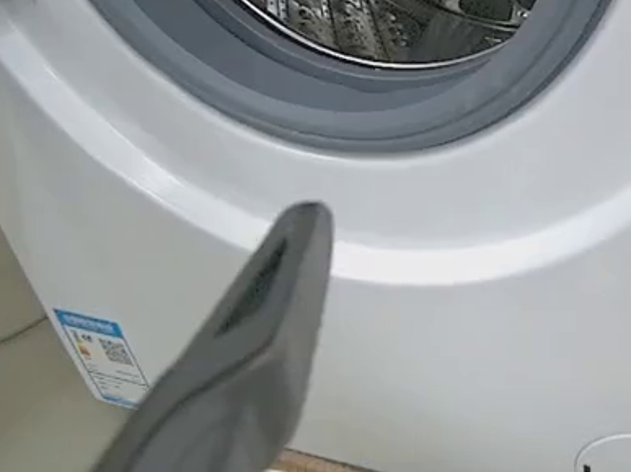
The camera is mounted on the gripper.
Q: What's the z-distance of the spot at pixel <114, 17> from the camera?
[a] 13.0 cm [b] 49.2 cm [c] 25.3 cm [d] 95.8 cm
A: [b] 49.2 cm
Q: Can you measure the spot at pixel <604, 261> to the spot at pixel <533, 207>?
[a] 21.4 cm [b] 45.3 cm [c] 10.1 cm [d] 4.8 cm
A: [d] 4.8 cm
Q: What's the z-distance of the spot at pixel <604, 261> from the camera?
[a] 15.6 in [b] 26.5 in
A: [a] 15.6 in
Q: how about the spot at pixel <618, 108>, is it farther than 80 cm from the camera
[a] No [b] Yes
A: [a] No
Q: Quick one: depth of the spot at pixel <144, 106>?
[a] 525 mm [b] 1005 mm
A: [a] 525 mm
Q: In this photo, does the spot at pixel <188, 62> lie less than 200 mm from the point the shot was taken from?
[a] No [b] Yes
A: [a] No
